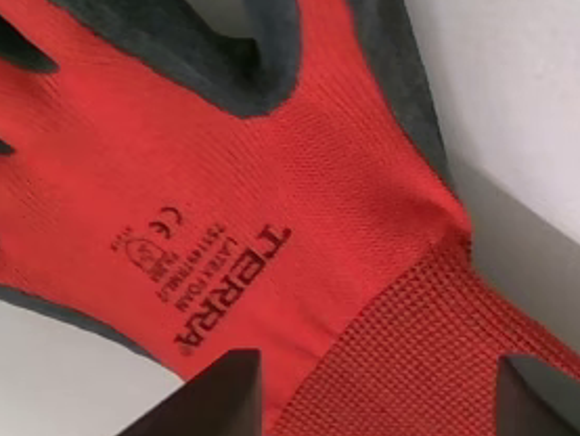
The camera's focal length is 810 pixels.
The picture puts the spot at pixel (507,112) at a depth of 197 millimetres.
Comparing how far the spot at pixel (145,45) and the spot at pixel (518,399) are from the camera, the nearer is the spot at pixel (518,399).
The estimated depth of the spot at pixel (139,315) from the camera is 215 millimetres.
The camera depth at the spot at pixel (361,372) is 201 millimetres.
